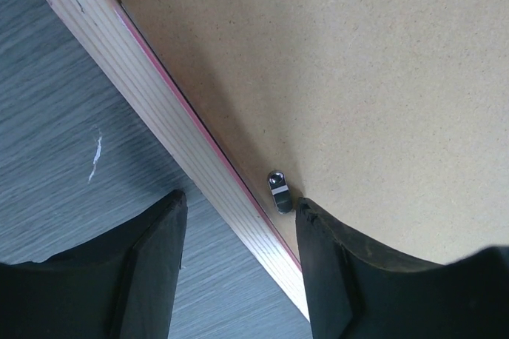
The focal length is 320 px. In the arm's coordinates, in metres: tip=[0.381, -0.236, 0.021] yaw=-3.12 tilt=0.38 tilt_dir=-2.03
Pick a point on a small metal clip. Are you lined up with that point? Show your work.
Small metal clip: at (277, 183)
Where the gripper would land: (239, 201)
Error right in the picture ≈ 0.018 m
Error up in the picture ≈ 0.008 m
Picture right, in the arm's axes = (cos(yaw), sin(yaw)) = (cos(-3.12), sin(-3.12)) = (-1.000, -0.022)
Picture up, in the arm's axes = (-sin(yaw), cos(yaw)) = (0.022, -1.000)
Move = error right × picture right + error up × picture up = 0.018 × (-1.000, -0.022) + 0.008 × (0.022, -1.000) = (-0.018, -0.008) m
New position = tip + move = (0.381, -0.236) + (-0.018, -0.008) = (0.363, -0.244) m
Length of the move = √((-0.018)² + (-0.008)²) = 0.01970 m
Lined up (within 0.02 m)? 0.01970 < 0.02, so yes
